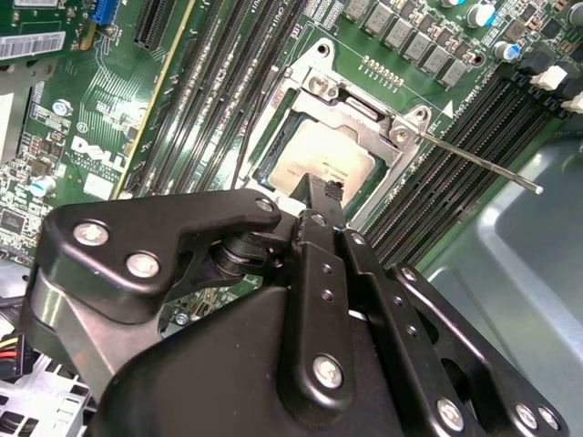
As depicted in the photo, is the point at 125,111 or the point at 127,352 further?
the point at 125,111

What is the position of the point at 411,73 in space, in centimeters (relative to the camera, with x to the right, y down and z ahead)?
(5.5, -6.5, 16.2)

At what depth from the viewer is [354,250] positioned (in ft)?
0.389

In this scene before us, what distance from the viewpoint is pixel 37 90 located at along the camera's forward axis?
16.5 centimetres

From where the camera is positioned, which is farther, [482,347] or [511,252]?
[511,252]

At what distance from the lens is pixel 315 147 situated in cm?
17.1

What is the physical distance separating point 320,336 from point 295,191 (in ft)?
0.342

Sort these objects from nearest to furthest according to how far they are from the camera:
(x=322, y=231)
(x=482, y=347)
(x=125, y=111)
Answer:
1. (x=482, y=347)
2. (x=322, y=231)
3. (x=125, y=111)

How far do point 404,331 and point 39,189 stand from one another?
18.5 cm

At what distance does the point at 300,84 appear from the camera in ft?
0.534

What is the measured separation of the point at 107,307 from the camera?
0.065 metres

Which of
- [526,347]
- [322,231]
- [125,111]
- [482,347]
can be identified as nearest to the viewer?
[482,347]

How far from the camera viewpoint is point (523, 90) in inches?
6.22

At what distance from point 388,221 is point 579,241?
0.084 meters

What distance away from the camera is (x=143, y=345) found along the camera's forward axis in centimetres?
6.5

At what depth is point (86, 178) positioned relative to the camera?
7.35 inches

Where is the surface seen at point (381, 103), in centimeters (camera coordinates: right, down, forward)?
(4.2, -5.2, 16.6)

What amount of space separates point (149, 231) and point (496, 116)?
16.4 cm

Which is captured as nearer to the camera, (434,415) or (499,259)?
(434,415)

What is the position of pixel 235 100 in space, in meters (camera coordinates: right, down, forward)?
(-0.025, -0.054, 0.166)

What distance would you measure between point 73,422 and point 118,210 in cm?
21.4

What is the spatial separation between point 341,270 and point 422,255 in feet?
0.420

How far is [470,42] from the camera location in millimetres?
156
